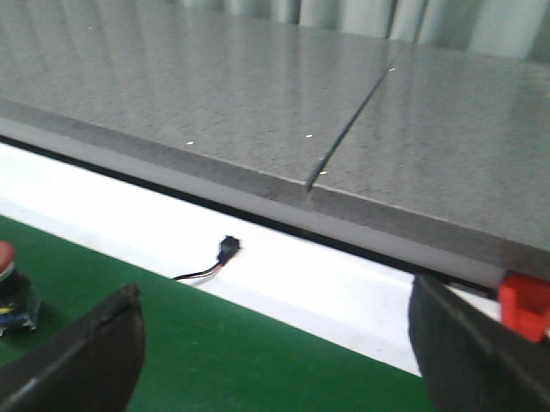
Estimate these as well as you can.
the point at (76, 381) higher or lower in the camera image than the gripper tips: lower
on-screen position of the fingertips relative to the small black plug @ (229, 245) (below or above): below
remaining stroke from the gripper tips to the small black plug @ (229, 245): 36.6 centimetres
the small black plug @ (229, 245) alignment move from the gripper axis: left: 5.8 centimetres; down: 16.7 centimetres
